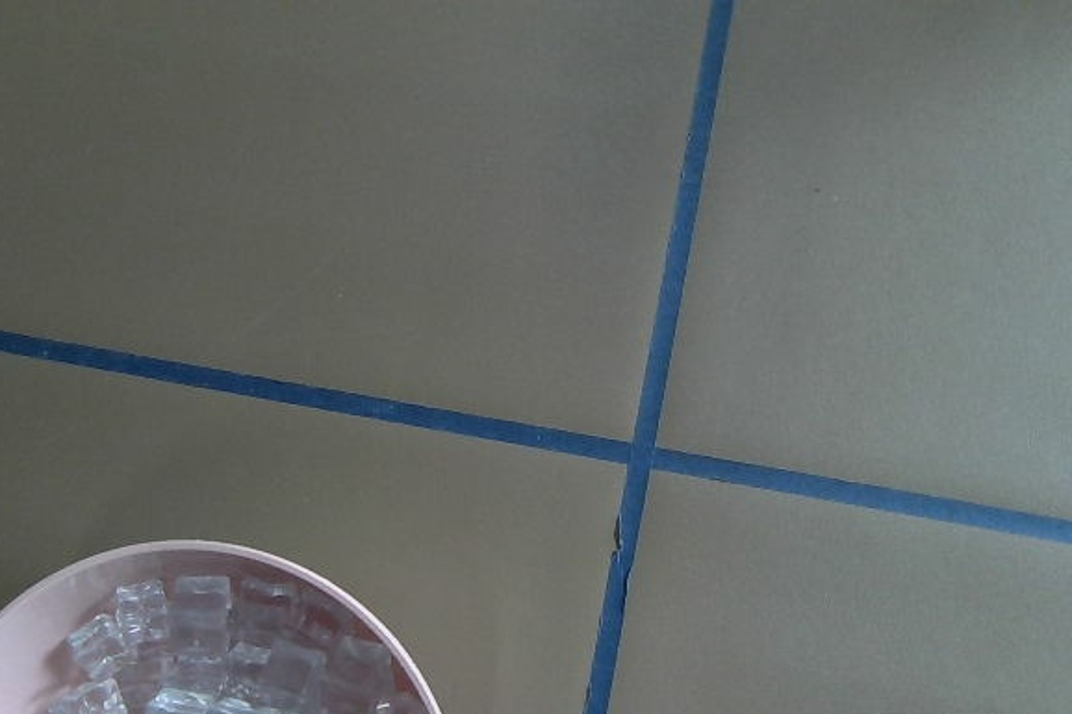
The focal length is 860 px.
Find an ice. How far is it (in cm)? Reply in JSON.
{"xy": [101, 650], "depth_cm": 34.9}
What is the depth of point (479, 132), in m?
0.409
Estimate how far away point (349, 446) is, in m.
0.402
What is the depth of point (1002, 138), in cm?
39.2
